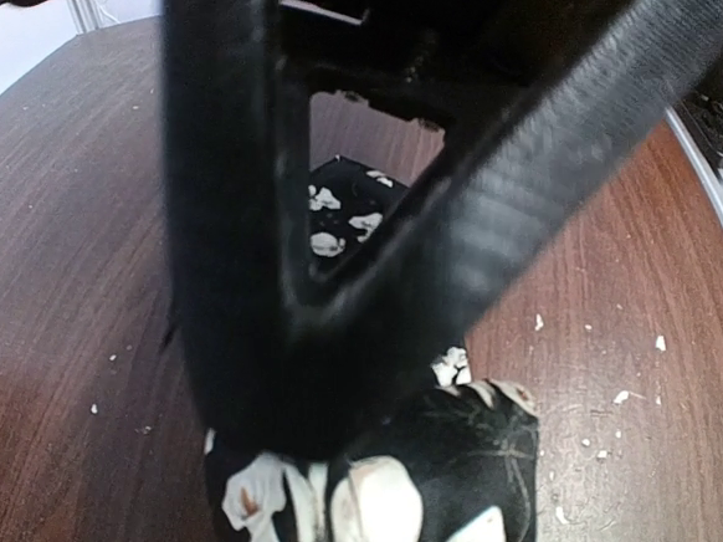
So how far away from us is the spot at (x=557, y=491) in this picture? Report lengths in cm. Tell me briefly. Relative to the camera, the spot at (x=557, y=491) sits at a depth of 10.5 cm.
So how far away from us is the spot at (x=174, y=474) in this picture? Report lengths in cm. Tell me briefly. Relative to the camera, the spot at (x=174, y=474) sits at a depth of 11.4 cm.
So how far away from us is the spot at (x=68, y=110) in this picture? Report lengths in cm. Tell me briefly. Relative to the camera, the spot at (x=68, y=110) sits at a depth of 28.6 cm.
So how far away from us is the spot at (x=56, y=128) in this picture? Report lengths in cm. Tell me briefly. Relative to the camera, the spot at (x=56, y=128) sits at a depth of 26.8 cm.
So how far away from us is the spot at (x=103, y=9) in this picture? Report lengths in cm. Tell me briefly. Relative to the camera, the spot at (x=103, y=9) sits at a depth of 49.1 cm.
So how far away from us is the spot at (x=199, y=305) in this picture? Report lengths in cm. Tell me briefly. Relative to the camera, the spot at (x=199, y=305) sits at a depth of 3.7 cm.
